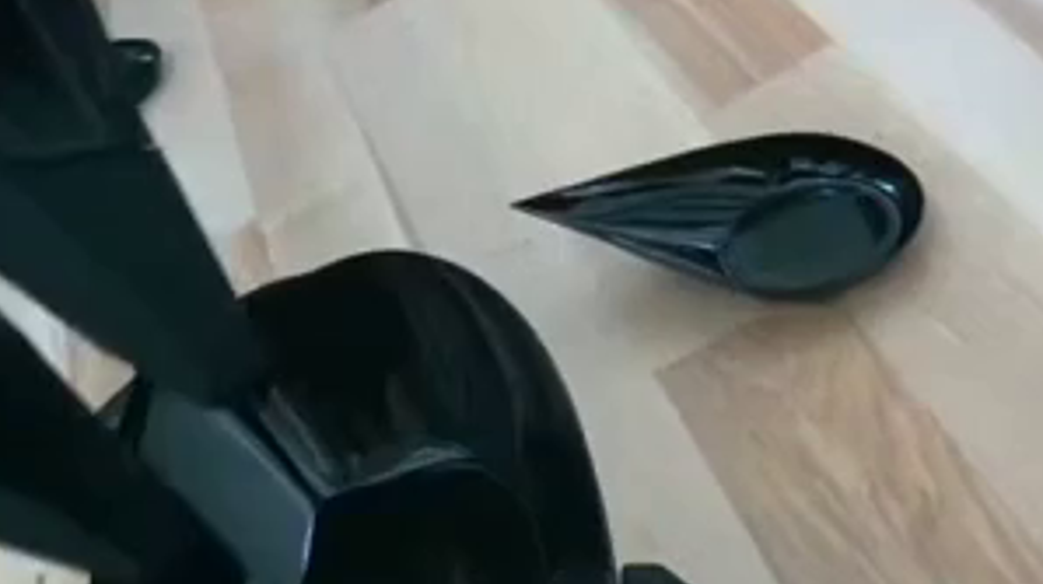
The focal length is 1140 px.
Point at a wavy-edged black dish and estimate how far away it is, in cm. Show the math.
Position in the image: (778, 218)
Edges: (533, 216), (922, 216)
Size in pixels = 922 - 533 = 389 px
True size: about 9.5 cm
Distance = focal length * true size / size in pixels = 1140 * 9.5 / 389 = 27.8 cm
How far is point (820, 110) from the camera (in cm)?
30.8
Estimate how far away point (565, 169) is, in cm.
33.8
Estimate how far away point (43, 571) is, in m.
0.335
